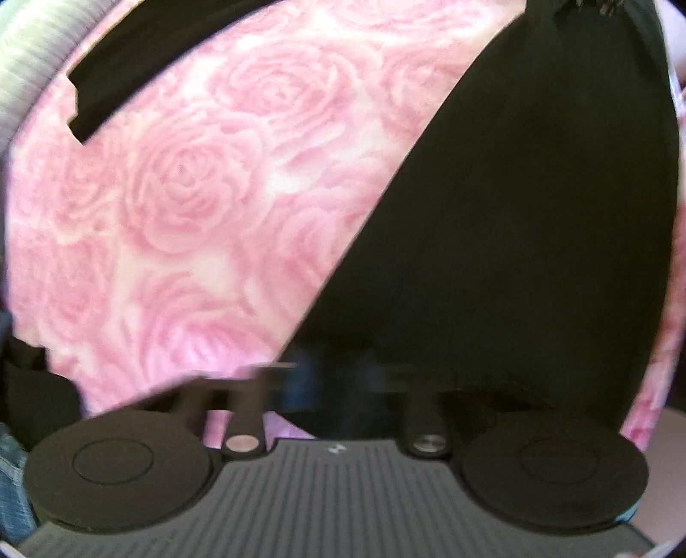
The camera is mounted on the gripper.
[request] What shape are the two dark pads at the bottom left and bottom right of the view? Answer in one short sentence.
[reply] They are rounded, like flattened discs.
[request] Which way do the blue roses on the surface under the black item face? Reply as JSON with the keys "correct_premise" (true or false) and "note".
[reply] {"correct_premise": false, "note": "The roses are pink, not blue."}
[request] How far does the camera sit from the pink rose-patterned blanket at [206, 206]? Answer in mm. Roughly is fine.
[reply] 199mm
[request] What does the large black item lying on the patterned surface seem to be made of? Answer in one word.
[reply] Fabric
[request] how far away is the spot at pixel [305, 81] from the camera in this shot
Answer in mm. Roughly is fine.
[reply] 203mm
[request] Straight-line distance, the spot at pixel [532, 481] to the spot at pixel [218, 195]? Answer in mm. Roughly is fine.
[reply] 219mm
[request] Next: the spot at pixel [572, 270] or the spot at pixel [218, 195], which is closer to the camera?
[reply] the spot at pixel [572, 270]
